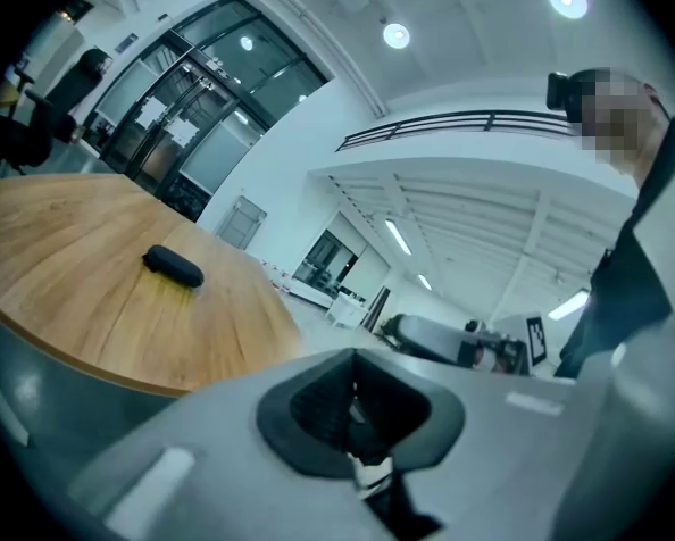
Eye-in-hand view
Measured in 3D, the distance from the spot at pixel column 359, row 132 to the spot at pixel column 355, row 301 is 3.65 metres.
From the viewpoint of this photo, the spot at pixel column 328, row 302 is 4.45 metres away.
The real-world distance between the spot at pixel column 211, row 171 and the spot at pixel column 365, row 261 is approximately 4.22 metres.
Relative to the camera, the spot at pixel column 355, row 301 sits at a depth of 3.91 metres.
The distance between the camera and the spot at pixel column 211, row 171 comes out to 2.47 metres.
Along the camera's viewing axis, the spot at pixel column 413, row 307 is 4.78 metres out.
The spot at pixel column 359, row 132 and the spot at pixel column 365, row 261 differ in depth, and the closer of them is the spot at pixel column 359, row 132.
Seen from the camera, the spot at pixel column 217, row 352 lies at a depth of 0.25 metres.
